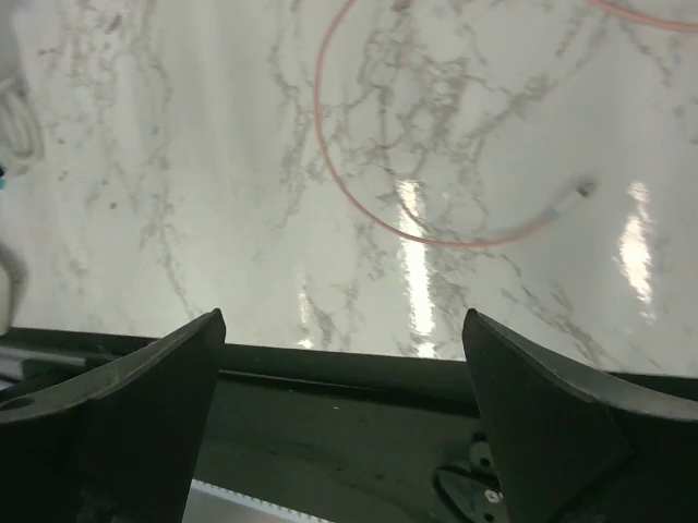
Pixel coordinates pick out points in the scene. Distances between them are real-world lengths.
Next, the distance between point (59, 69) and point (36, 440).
0.504 metres
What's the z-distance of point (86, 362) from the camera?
0.517 metres
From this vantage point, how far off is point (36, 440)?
0.061 metres
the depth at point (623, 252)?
0.225 metres
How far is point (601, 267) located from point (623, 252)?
0.013 metres
